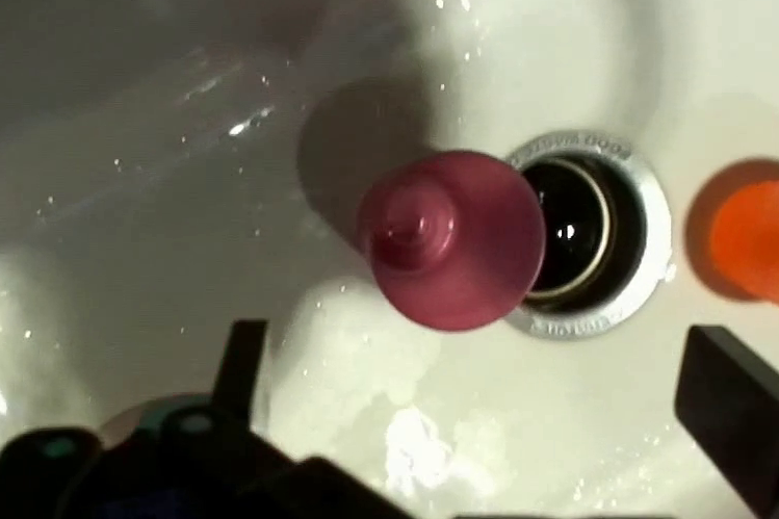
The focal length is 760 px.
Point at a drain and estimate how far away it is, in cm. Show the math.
Position in the image: (597, 187)
Edges: (588, 131), (591, 336)
Size in the image = sqrt((591 - 588)^2 + (336 - 131)^2) = 205 px
Physical size: about 11.0 cm
Distance from the camera = focal length * physical size / size in the image = 760 * 11.0 / 205 = 40.8 cm
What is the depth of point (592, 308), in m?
0.415
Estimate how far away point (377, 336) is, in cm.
40.7
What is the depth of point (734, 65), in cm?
39.9
